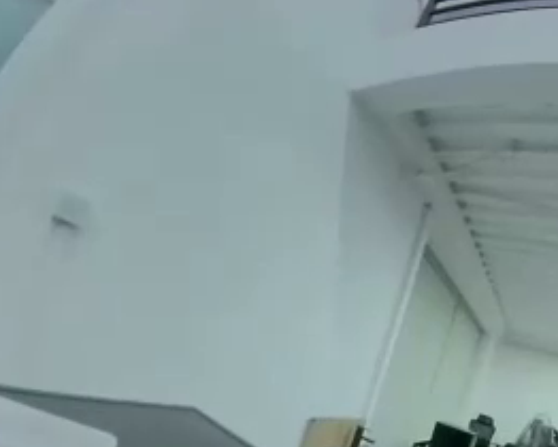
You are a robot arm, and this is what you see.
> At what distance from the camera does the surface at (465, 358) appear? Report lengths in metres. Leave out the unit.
3.81
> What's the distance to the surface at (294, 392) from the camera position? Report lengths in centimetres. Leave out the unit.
145
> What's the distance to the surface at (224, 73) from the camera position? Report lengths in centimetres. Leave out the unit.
124
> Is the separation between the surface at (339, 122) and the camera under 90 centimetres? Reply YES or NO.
NO
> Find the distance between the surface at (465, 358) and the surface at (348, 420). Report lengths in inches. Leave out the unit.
125
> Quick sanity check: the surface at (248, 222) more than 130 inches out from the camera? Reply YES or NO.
NO
